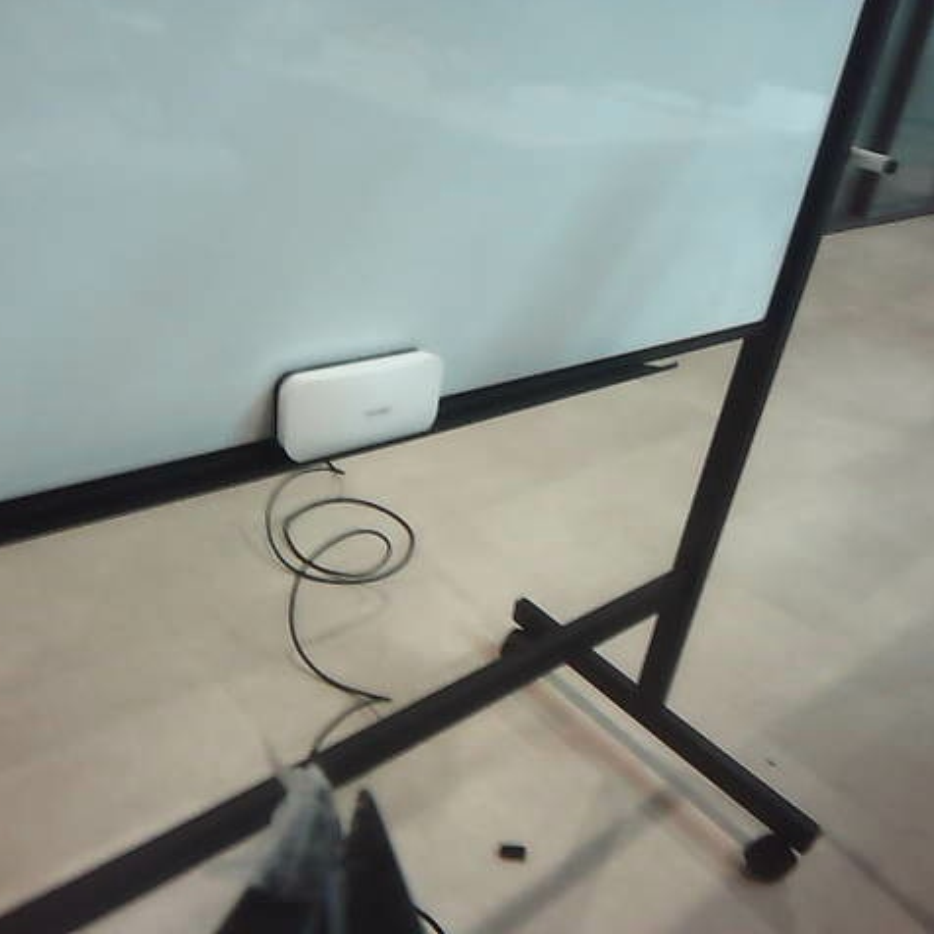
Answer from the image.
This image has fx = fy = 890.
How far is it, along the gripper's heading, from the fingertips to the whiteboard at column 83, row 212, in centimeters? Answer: 40.3 centimeters
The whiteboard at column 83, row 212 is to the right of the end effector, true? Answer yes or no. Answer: No
